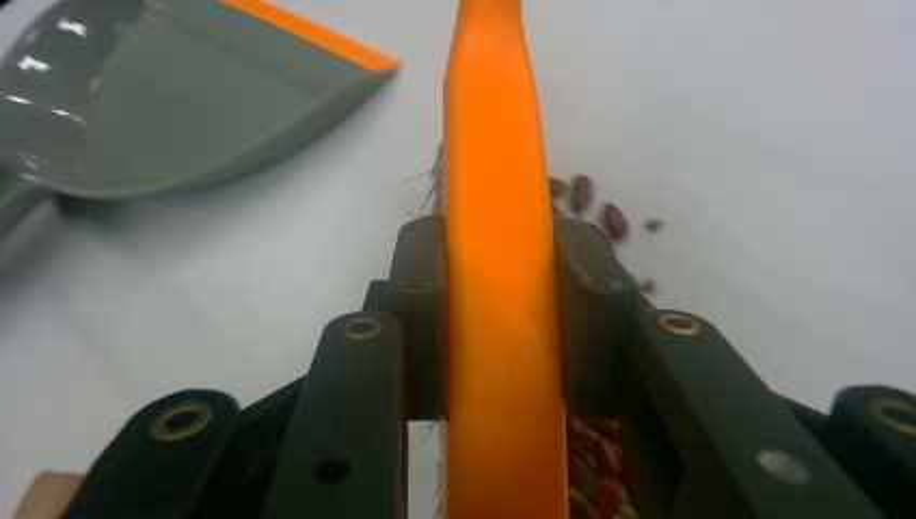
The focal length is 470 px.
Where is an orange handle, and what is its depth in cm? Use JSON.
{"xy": [504, 429], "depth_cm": 8.0}
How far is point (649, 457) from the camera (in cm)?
6.8
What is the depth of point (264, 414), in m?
0.068
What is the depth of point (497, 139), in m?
0.088
